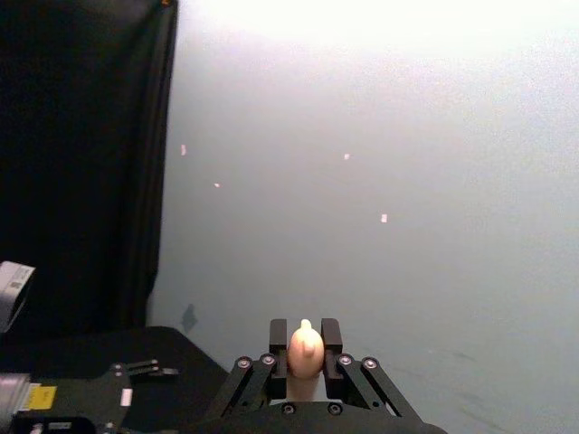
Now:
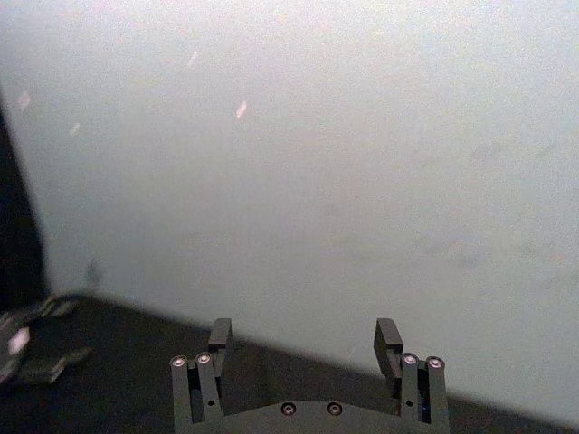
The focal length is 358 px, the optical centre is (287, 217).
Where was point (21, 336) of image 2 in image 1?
[127, 393]
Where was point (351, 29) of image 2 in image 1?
[535, 175]
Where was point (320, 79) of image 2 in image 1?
[483, 215]
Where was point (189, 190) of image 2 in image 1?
[305, 276]
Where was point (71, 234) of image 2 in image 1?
[182, 273]
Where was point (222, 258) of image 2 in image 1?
hidden
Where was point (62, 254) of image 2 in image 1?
[168, 287]
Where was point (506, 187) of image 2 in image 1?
out of view
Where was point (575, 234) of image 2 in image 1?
out of view
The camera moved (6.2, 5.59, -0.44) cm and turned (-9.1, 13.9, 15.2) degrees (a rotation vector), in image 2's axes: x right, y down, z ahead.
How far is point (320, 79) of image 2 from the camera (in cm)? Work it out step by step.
Same point in image 1: (483, 215)
Lens distortion: small
With the camera's turn undone = (483, 215) rotated by (9.1, -13.9, -15.2) degrees = (372, 124)
Parallax in x = 372 - 320 = 52 px
Pixels from centre = 372 - 287 = 85 px
Depth = (focal length · move right - pixels from centre · move ahead) / parallax = (358 · 6.2 - 85 · (-0.44)) / 52 = (2219.6 - (-37.4)) / 52 = 2257 / 52 = 43.4 cm
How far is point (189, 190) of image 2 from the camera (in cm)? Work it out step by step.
Same point in image 1: (305, 276)
Lens distortion: small
With the camera's turn undone = (305, 276) rotated by (9.1, -13.9, -15.2) degrees = (226, 224)
Parallax in x = 226 - 189 = 37 px
Pixels from centre = 226 - 287 = -61 px
Depth = (focal length · move right - pixels from centre · move ahead) / parallax = (358 · 6.2 - (-61) · (-0.44)) / 37 = (2219.6 - 26.84) / 37 = 2192.76 / 37 = 59.3 cm
